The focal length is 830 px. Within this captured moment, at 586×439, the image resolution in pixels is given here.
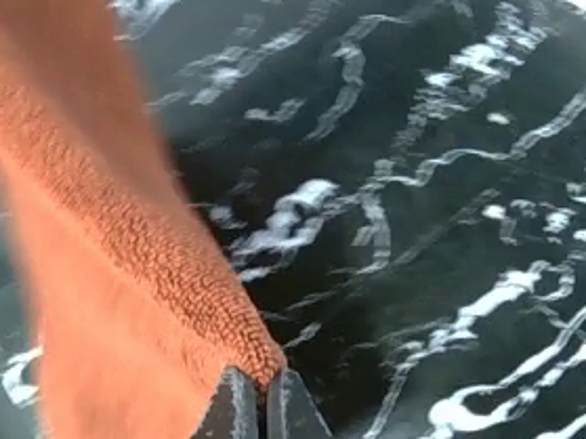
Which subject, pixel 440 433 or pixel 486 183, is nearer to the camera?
pixel 440 433

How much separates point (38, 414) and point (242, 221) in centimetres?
15.1

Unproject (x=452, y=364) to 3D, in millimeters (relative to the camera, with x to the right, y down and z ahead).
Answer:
(76, 70, 391)

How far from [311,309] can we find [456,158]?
10.5 centimetres

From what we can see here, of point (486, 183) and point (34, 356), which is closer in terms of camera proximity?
point (486, 183)

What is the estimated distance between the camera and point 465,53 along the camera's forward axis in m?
0.433

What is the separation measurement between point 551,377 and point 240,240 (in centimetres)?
16.9

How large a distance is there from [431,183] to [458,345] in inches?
3.25

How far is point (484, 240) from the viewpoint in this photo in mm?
405

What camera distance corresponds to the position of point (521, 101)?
0.419 metres

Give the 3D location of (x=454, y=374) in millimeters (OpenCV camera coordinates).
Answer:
(77, 74, 390)

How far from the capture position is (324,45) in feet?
1.487

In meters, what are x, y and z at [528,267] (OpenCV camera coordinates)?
(0.112, 0.024, 0.396)

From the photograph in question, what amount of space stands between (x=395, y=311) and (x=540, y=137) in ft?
0.367

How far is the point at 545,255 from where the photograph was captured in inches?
15.59

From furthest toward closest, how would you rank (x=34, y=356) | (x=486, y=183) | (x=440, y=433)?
(x=34, y=356) > (x=486, y=183) > (x=440, y=433)

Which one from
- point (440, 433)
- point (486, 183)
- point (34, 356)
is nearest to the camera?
point (440, 433)

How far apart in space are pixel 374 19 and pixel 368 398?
0.659 feet

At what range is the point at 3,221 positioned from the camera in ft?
1.541

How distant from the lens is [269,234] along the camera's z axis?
430mm

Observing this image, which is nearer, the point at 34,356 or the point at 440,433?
the point at 440,433

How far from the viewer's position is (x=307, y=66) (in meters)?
0.452

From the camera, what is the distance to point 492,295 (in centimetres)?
39.6
